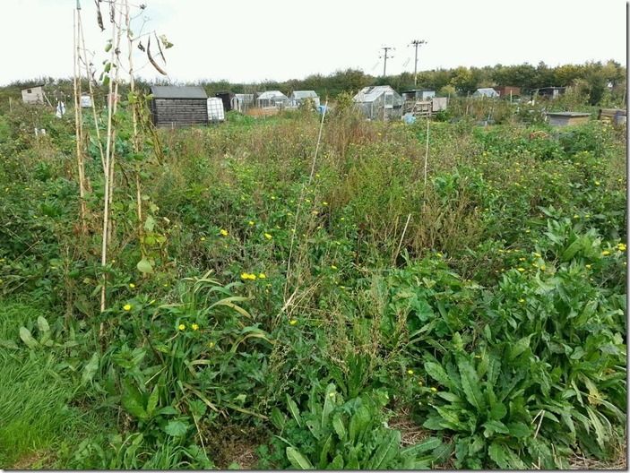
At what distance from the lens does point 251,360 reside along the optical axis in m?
2.06

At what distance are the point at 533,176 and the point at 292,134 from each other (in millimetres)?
3401

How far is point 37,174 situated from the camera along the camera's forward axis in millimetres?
4395

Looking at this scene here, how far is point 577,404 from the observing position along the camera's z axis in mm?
2133

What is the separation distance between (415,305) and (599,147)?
209 inches

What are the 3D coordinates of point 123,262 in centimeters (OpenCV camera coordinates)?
(-117, 16, 266)

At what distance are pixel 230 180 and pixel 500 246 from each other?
2.47m

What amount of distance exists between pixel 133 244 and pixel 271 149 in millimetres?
3264

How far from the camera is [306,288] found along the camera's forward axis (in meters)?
2.62

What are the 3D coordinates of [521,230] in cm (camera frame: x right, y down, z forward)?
(165, -5, 350)

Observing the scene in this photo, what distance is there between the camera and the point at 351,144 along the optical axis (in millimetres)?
5527

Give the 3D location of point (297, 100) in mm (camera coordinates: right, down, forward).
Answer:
(-496, -3753, 12047)

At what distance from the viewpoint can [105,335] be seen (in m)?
2.30

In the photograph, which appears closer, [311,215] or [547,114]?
[311,215]

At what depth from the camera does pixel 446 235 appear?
140 inches

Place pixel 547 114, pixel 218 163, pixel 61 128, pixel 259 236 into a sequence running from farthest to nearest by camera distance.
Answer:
pixel 547 114 → pixel 61 128 → pixel 218 163 → pixel 259 236

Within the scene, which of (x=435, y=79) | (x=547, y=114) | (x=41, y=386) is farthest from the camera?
(x=435, y=79)

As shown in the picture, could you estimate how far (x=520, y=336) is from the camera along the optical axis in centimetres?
226

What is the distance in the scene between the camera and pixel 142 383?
6.16ft

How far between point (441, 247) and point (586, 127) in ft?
17.9

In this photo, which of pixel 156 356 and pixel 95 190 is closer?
pixel 156 356

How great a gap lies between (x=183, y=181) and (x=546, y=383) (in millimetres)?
3185

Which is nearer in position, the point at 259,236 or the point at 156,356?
the point at 156,356
